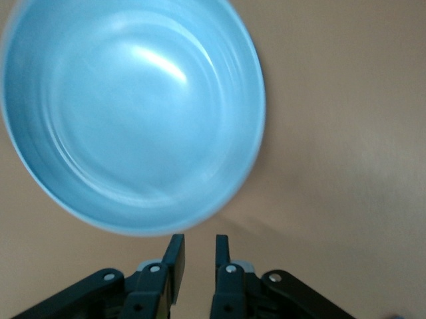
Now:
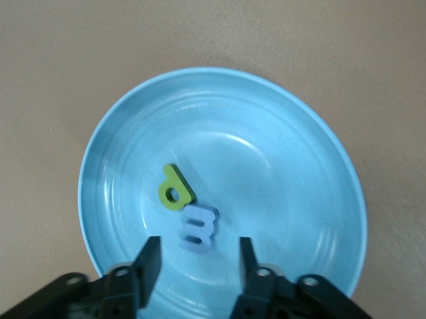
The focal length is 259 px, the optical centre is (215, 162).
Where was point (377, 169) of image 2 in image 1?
[260, 16]
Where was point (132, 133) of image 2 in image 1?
[43, 59]
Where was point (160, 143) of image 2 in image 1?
[74, 61]
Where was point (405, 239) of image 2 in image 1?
[300, 68]
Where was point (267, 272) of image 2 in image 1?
on the gripper
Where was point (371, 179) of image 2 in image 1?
[259, 26]
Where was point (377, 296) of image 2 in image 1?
[297, 126]
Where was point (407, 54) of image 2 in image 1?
out of view
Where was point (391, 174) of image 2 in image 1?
[272, 16]
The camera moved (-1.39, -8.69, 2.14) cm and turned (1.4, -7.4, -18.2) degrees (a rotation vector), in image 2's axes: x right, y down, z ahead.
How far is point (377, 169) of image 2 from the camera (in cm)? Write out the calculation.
Match in image 1: (260, 16)
Lens distortion: small
Without the rotation = (260, 16) rotated by (-1.4, 7.4, 18.2) degrees = (338, 45)
Shift in y = 45 − 169 = -124 px
Pixels from centre = 45 − 162 = -117 px
Depth = (focal length × move down − pixels from centre × move ahead) / shift = (259 × (-8.69) − (-117) × 2.14) / (-124) = (-2250.71 − (-250.38)) / (-124) = -2000.33 / (-124) = 16.1 cm
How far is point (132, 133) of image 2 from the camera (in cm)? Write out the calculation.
Match in image 1: (43, 59)
Lens distortion: small
Without the rotation = (43, 59) rotated by (-1.4, 7.4, 18.2) degrees = (124, 33)
Shift in y = 33 − 133 = -100 px
Pixels from centre = 33 − 162 = -129 px
Depth = (focal length × move down − pixels from centre × move ahead) / shift = (259 × (-8.69) − (-129) × 2.14) / (-100) = (-2250.71 − (-276.06)) / (-100) = -1974.65 / (-100) = 19.7 cm
